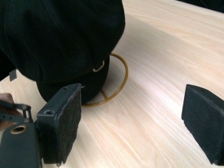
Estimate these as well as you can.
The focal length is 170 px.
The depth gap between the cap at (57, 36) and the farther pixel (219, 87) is 74 mm.
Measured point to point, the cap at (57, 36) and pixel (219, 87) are 277 mm apart.
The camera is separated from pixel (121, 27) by 246 mm.
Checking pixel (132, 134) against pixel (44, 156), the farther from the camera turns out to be pixel (132, 134).
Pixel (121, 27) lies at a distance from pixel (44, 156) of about 213 mm.
